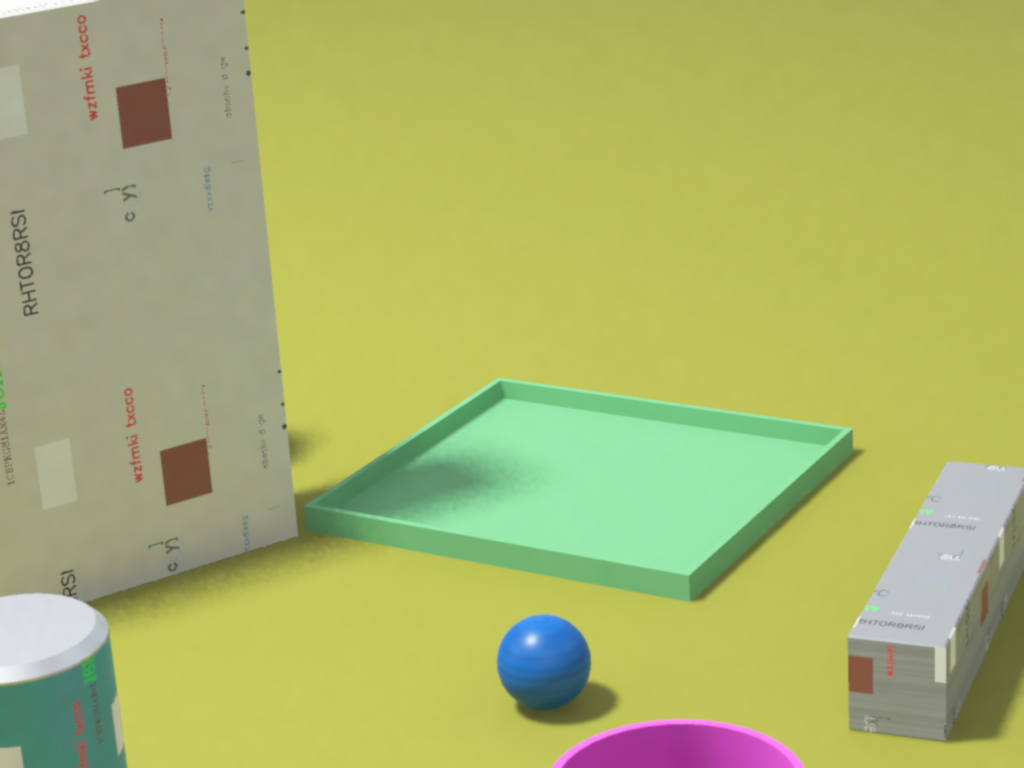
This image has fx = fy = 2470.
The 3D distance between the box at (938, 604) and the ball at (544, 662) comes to 0.163 m.
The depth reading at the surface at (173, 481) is 1.176 m.
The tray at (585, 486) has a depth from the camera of 1.254 m.
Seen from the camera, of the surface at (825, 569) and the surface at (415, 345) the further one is the surface at (415, 345).
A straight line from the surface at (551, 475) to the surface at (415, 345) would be 0.235 m long.
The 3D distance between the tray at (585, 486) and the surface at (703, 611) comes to 0.154 m.
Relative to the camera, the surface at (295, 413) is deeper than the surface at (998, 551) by 0.314 m.
